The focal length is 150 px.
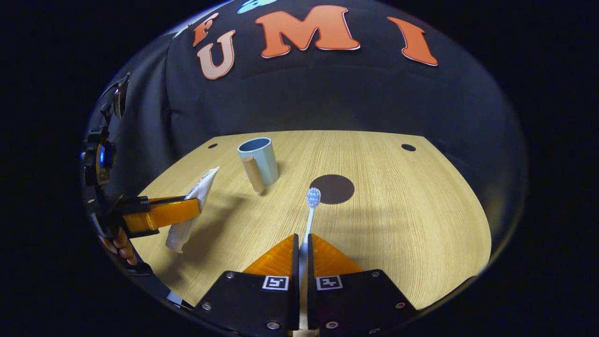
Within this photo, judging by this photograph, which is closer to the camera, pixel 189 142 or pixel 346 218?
pixel 346 218

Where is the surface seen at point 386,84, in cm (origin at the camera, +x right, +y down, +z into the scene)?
(29.7, -34.5, 36.9)

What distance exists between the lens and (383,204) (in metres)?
0.235

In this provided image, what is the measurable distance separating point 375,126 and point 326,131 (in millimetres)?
196

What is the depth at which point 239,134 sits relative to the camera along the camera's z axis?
0.686m

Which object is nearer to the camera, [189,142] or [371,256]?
[371,256]

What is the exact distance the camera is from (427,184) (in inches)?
9.82

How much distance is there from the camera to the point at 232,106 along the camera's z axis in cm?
58.2

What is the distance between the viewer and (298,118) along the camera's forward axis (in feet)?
1.854

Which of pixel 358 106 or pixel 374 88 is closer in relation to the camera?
pixel 374 88

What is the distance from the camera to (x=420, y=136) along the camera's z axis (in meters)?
0.455

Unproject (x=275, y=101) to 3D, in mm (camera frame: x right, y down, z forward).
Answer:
(-101, -322, 533)

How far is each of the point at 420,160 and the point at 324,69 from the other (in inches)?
17.99

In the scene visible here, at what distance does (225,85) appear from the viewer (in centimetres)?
51.1

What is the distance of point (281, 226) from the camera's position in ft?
0.740

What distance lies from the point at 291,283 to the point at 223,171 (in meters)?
0.406

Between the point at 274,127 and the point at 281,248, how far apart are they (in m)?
0.594

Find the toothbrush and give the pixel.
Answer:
(313,198)
